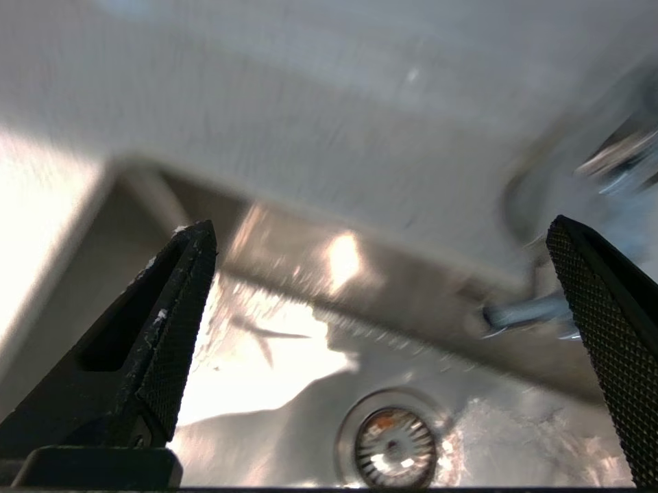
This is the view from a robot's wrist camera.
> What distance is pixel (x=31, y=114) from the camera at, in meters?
0.287m.
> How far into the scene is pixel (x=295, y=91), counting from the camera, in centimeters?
31.5cm.
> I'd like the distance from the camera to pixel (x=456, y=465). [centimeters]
45.5cm.
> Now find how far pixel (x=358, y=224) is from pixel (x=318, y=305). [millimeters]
200mm.
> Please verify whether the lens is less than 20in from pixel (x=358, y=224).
Yes.
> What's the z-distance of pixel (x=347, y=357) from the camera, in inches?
18.9in.
